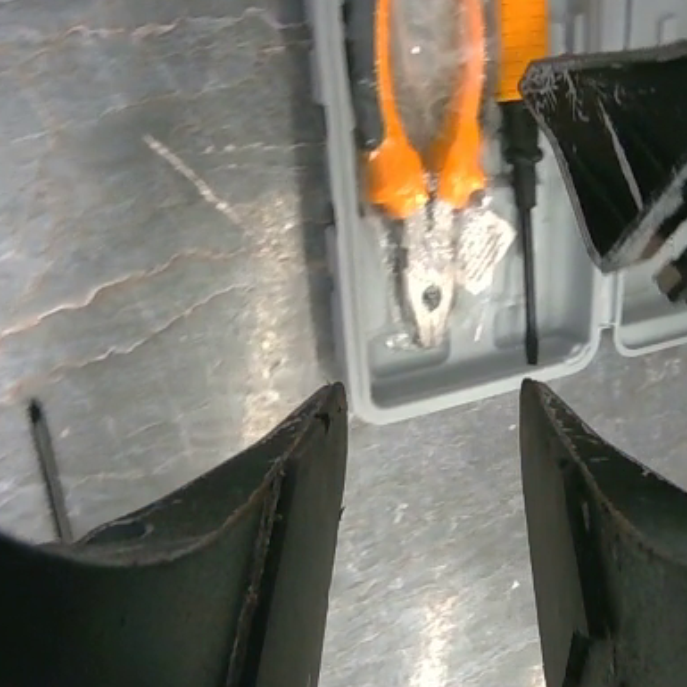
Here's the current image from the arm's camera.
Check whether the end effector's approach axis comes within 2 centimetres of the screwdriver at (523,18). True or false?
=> false
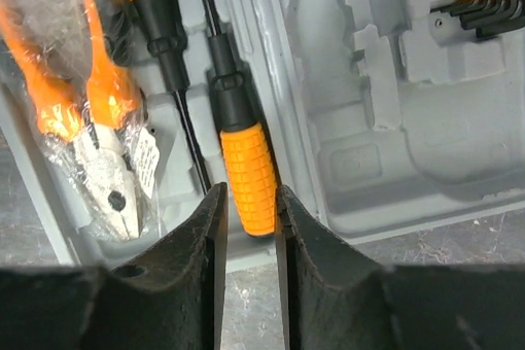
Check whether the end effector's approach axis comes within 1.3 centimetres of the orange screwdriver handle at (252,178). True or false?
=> false
